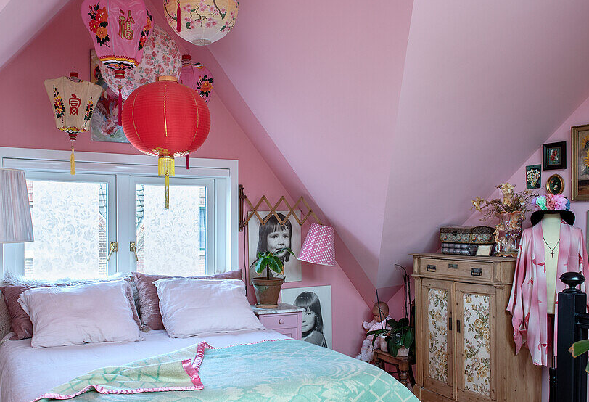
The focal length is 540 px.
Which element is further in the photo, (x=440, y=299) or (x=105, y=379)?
(x=440, y=299)

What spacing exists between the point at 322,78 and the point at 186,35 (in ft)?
2.70

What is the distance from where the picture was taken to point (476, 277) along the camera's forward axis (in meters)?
3.43

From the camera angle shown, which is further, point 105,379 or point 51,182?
point 51,182

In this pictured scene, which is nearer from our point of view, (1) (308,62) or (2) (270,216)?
(1) (308,62)

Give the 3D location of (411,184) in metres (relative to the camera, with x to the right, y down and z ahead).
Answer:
(0.71, -0.10, 3.40)

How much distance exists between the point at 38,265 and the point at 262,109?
72.0 inches

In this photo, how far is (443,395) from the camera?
3644 millimetres

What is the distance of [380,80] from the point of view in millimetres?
2789

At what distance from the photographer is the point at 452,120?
3.08 meters

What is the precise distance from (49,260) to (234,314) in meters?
1.30

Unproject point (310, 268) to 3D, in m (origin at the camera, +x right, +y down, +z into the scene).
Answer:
(0.13, 0.56, 4.47)

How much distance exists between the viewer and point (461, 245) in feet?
11.9

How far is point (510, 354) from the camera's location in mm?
3299

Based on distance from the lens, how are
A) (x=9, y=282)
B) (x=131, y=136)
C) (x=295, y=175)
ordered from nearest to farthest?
(x=131, y=136), (x=9, y=282), (x=295, y=175)

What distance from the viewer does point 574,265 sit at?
10.5 feet

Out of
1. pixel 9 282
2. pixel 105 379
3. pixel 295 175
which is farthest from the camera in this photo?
pixel 295 175

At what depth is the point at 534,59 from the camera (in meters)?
2.91

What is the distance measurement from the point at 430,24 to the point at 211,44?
1.81 m

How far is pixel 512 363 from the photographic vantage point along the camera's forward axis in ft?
10.8

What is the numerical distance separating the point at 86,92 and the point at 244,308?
1.65 m

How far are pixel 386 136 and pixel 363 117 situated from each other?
0.55ft

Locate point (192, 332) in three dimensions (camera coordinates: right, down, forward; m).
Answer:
(-0.61, 0.79, 3.21)
